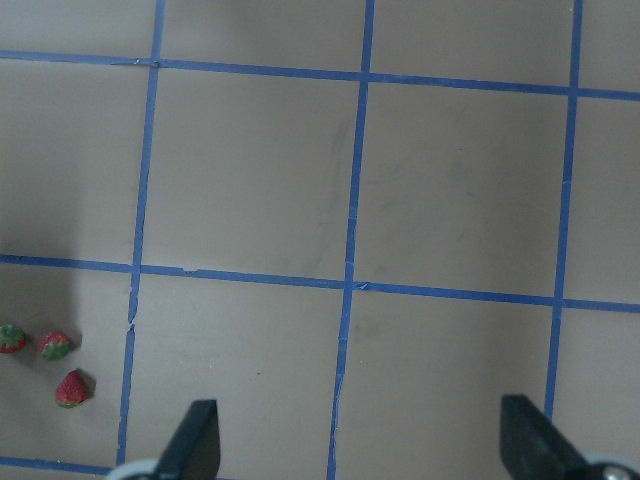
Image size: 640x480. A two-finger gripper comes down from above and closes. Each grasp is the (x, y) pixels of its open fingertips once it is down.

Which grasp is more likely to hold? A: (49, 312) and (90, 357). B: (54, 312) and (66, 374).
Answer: B

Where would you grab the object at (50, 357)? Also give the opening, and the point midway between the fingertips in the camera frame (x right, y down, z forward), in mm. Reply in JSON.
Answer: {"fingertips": [[40, 320], [77, 368]], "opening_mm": 69, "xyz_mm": [-300, 118, 529]}

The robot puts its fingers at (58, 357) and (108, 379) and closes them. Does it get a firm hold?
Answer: No

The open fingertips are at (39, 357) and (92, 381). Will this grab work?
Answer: No

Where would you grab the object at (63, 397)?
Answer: [[48, 377], [100, 405]]

